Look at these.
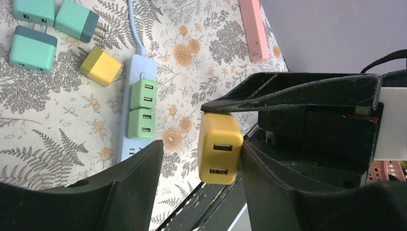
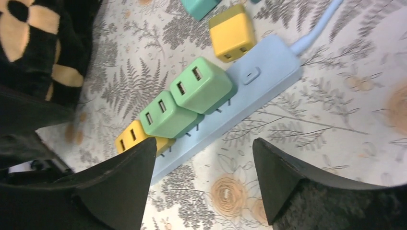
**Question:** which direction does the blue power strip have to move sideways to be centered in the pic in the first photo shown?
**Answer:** right

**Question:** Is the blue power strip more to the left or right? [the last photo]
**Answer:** right

